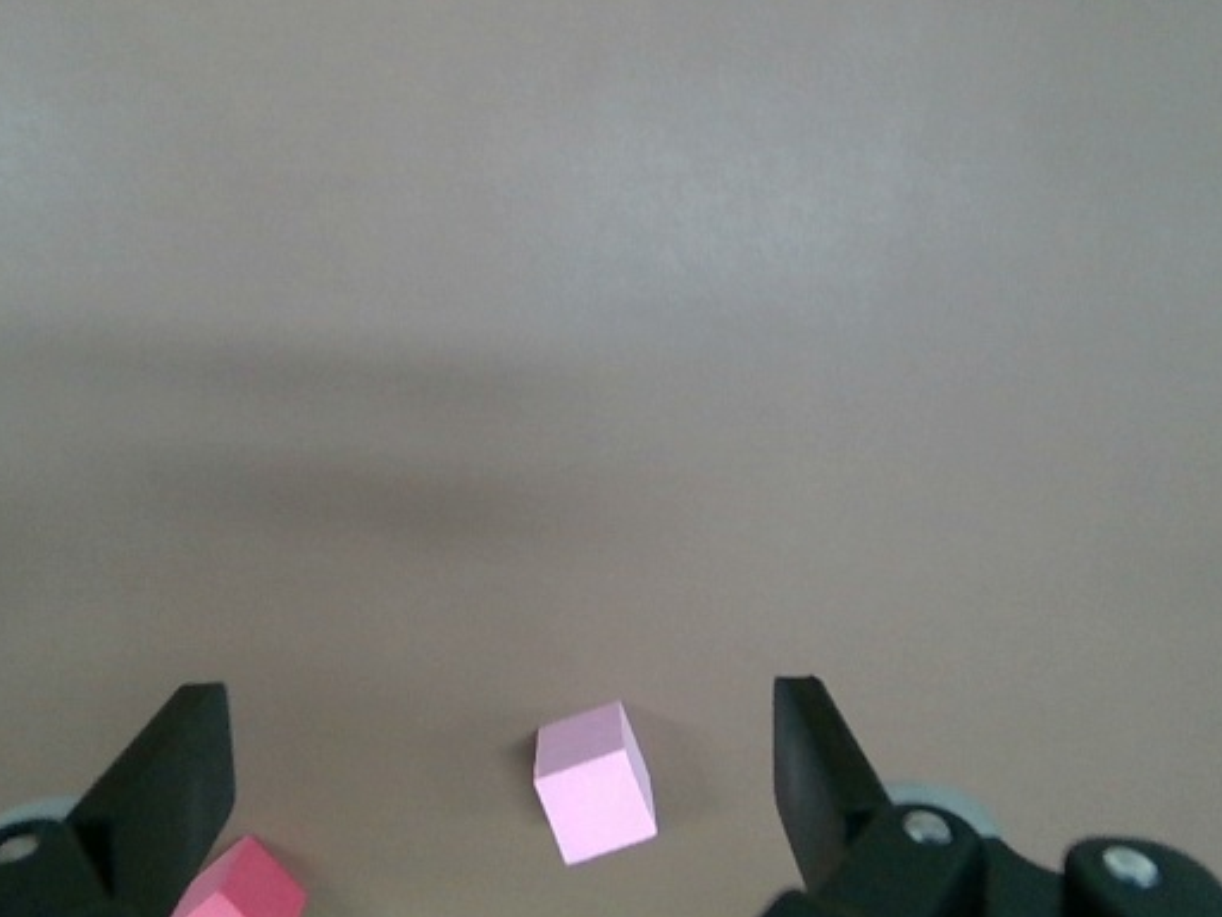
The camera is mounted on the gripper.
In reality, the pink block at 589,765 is 6.7 cm wide.
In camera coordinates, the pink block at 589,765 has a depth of 55.6 cm.
